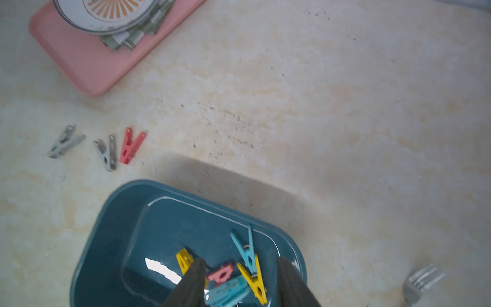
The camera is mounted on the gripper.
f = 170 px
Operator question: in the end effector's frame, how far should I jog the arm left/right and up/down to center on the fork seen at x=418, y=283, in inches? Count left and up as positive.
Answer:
[-9.0, -5.7]
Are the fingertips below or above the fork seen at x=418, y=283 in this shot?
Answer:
above
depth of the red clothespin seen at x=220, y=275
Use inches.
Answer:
9.1
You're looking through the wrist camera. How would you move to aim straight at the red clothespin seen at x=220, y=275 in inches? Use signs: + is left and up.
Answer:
[+1.2, -5.7]
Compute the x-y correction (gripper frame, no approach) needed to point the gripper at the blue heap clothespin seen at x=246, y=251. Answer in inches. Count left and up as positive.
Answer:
[-0.2, -4.7]
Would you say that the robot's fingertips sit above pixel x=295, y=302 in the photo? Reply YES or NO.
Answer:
YES
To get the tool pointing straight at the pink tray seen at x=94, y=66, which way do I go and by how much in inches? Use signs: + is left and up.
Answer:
[+10.6, +3.6]
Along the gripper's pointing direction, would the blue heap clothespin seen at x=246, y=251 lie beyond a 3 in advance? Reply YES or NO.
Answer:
YES
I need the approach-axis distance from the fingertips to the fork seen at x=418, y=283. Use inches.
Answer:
2.9
